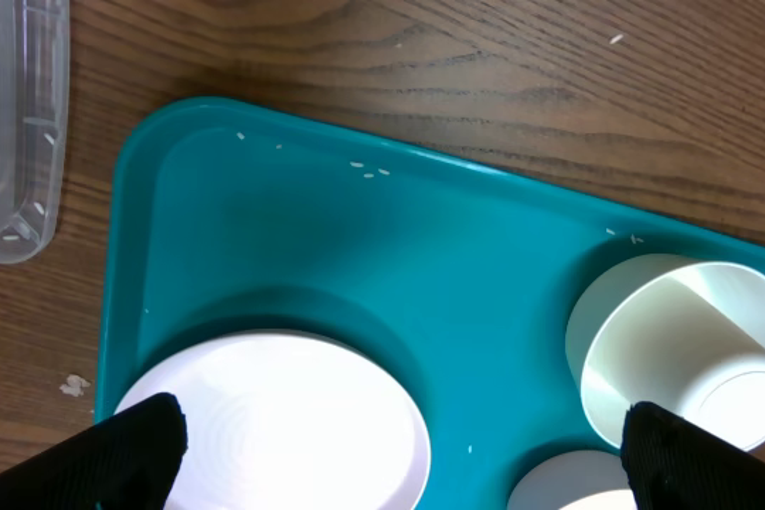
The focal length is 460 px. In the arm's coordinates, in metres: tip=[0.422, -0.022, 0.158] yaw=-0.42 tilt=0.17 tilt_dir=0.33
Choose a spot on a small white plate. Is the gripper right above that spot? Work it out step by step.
Small white plate: at (308, 431)
Where the gripper would land: (366, 218)
Offset right in the picture ≈ -0.038 m
Offset up in the picture ≈ -0.135 m
Picture right, in the arm's axes = (cos(yaw), sin(yaw)) = (cos(-0.42), sin(-0.42)) = (0.913, -0.408)
Picture up, in the arm's axes = (-sin(yaw), cos(yaw)) = (0.408, 0.913)
Move = offset right · picture right + offset up · picture up = -0.038 · (0.913, -0.408) + (-0.135) · (0.408, 0.913) = (-0.090, -0.108) m
Target = tip + move = (0.422, -0.022) + (-0.090, -0.108) = (0.332, -0.130) m
Length of the move = √((-0.090)² + (-0.108)²) = 0.141 m
Lined up (within 0.02 m)? 0.141 ≥ 0.02, so no
